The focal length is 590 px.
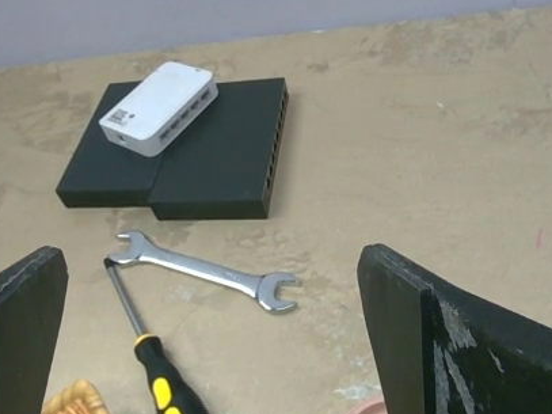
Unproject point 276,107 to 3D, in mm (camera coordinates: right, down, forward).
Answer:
(-1, -92, 545)

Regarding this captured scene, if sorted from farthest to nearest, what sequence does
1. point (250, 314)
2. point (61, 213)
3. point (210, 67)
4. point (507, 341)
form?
1. point (210, 67)
2. point (61, 213)
3. point (250, 314)
4. point (507, 341)

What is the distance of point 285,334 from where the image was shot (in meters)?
0.420

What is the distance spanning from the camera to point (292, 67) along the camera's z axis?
623 millimetres

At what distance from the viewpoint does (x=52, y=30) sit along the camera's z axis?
2.320 ft

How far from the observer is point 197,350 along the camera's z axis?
1.388 ft

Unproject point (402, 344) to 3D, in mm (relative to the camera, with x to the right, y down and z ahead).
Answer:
(24, 27, 120)

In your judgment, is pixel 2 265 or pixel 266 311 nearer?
pixel 266 311

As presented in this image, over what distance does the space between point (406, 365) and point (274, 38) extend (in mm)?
591

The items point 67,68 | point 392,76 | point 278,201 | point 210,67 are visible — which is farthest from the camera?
point 67,68

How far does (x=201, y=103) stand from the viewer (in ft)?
1.820

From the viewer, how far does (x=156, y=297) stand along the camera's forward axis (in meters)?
0.459

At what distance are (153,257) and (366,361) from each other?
189mm

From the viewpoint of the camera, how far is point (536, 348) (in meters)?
0.084

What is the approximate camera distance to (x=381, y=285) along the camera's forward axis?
13.3cm

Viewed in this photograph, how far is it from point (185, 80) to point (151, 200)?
135mm

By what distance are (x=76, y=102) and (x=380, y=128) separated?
1.148 ft

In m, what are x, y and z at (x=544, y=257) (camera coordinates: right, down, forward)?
(0.182, 0.033, 0.424)

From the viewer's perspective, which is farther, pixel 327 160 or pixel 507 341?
pixel 327 160

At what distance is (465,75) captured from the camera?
22.09 inches

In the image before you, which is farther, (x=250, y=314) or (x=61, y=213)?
(x=61, y=213)

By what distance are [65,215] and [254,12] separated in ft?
1.011

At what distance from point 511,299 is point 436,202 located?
0.312ft
